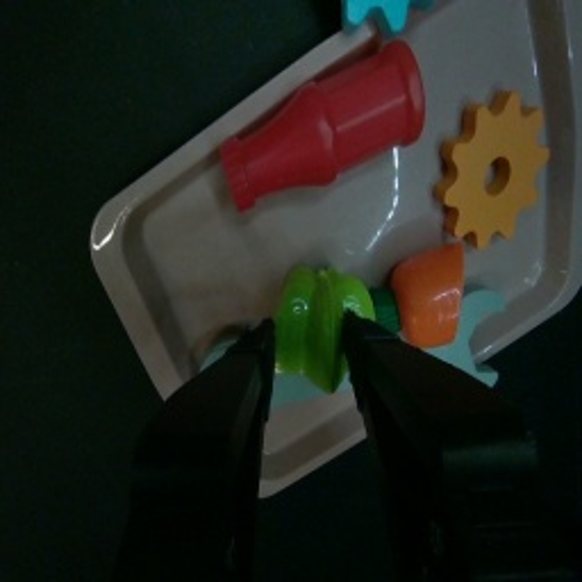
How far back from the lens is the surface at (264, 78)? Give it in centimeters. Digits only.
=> 14.9
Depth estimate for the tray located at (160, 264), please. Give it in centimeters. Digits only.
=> 16.3
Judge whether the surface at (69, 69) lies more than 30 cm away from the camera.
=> No
